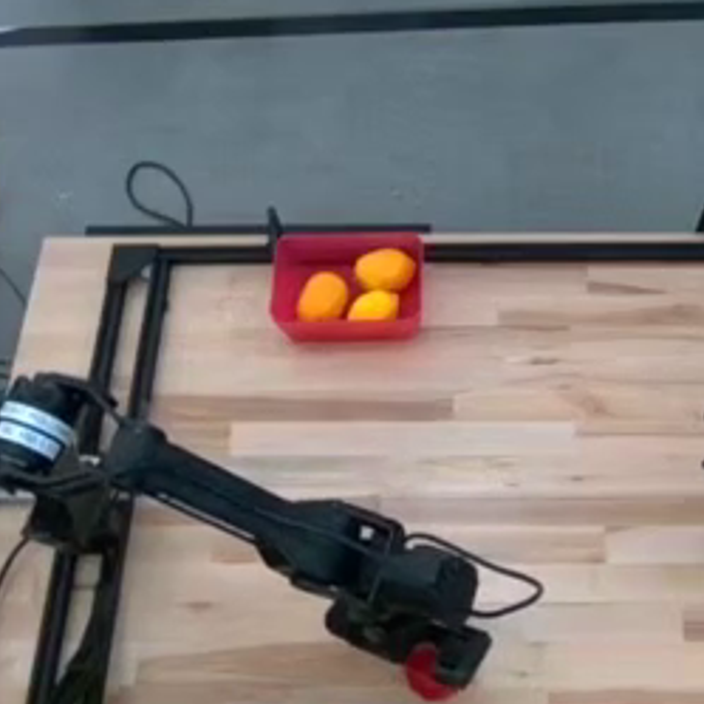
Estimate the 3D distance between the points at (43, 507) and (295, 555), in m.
0.301
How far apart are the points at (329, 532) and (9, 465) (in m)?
0.252
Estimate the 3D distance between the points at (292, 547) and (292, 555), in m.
0.007
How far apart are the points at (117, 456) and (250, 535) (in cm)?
12.4
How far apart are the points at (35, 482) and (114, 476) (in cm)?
5.8
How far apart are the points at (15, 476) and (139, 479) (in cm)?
9.0
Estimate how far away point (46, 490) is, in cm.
67.5
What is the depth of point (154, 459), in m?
0.683
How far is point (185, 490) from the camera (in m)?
0.697
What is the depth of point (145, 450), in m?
0.678
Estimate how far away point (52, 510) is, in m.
0.877
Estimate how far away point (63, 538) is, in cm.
91.2
